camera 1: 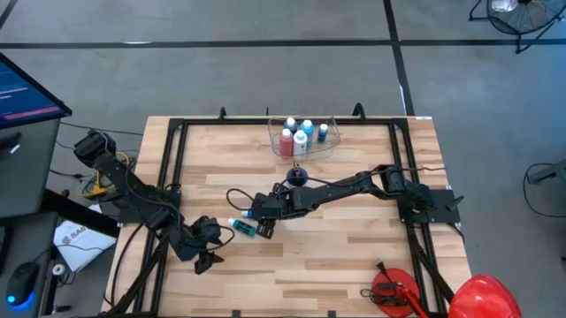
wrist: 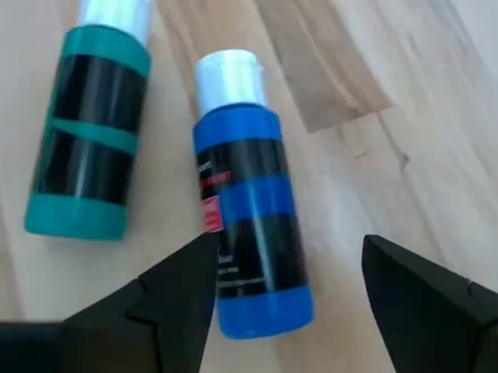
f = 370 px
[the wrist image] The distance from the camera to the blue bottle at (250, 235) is 11.9 cm.
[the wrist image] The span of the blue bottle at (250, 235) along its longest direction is 9.9 cm.
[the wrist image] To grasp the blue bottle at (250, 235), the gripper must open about 3.1 cm.
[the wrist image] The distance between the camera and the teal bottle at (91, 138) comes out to 12.6 cm.
